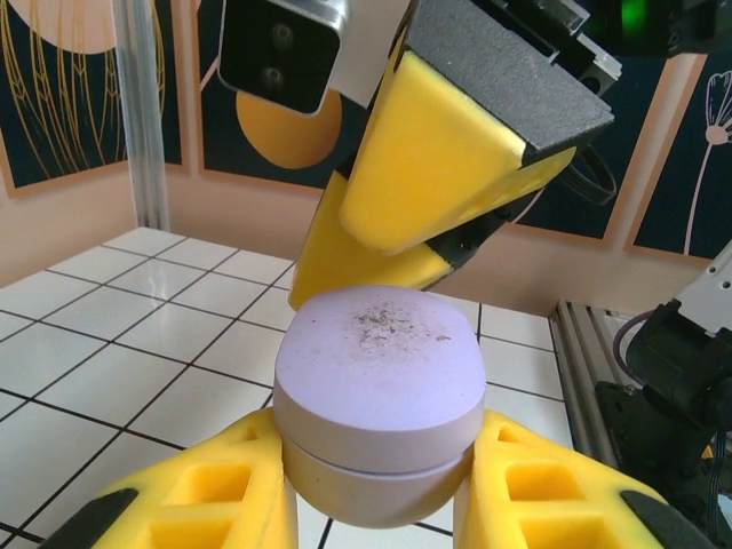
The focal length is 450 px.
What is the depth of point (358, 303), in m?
0.094
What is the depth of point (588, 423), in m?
0.472
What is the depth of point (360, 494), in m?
0.072
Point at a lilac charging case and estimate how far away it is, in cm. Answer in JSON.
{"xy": [380, 372], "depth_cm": 7.6}
